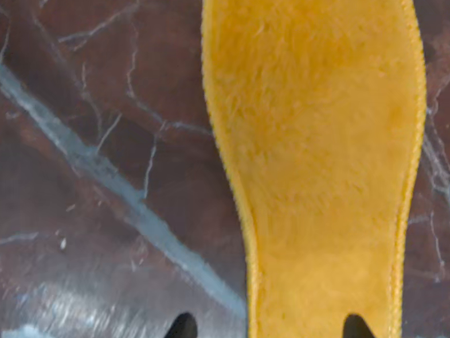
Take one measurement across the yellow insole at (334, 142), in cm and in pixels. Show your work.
Physical size ~ 7.3 cm
Edges: (220, 152), (421, 135)
Size in pixels = sqrt((421 - 220)**2 + (152 - 135)**2) = 202 px
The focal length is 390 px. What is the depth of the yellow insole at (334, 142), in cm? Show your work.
Depth = focal length * physical size / size in pixels = 390 * 7.3 / 202 = 14.1 cm
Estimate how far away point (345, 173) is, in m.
0.137
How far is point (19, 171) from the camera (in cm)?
12.7
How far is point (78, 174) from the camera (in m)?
0.130
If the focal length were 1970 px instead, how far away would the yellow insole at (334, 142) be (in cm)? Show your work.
Depth = focal length * physical size / size in pixels = 1970 * 7.3 / 202 = 71.2 cm
